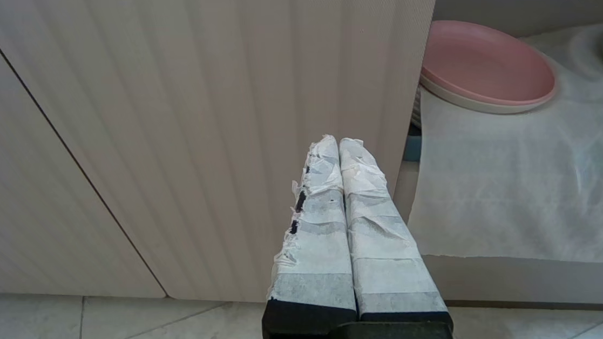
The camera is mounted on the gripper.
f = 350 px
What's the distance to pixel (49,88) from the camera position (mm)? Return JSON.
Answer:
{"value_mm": 373}
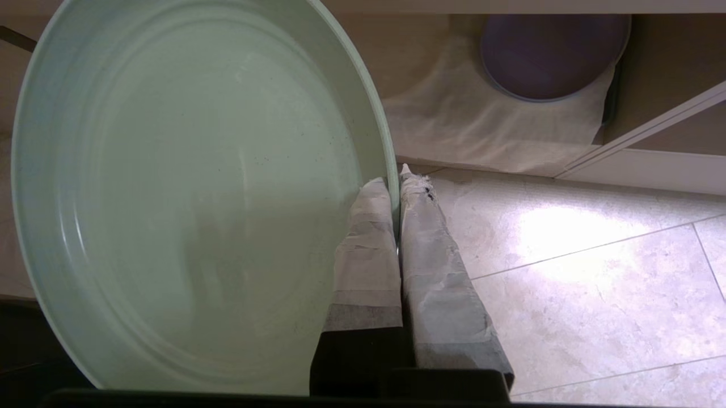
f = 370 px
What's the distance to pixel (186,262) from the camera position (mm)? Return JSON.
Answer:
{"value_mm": 181}
